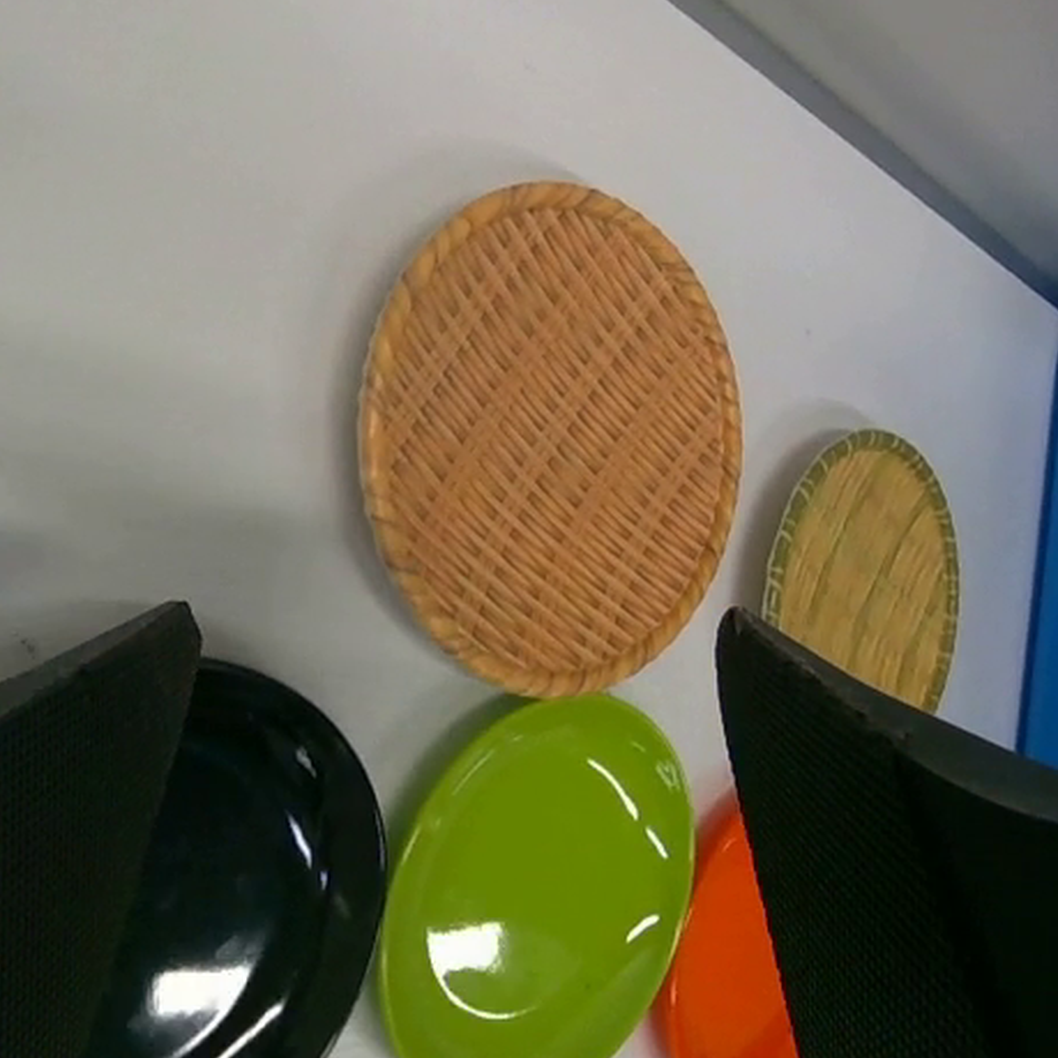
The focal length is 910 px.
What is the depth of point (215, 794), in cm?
25.2
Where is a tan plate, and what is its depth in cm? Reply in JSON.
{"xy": [549, 420], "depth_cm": 32.2}
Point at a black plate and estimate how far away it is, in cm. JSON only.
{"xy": [252, 927], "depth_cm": 26.1}
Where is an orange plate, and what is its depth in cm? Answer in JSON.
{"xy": [724, 1017], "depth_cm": 40.3}
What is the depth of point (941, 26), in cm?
40.3
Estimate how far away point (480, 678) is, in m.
0.317
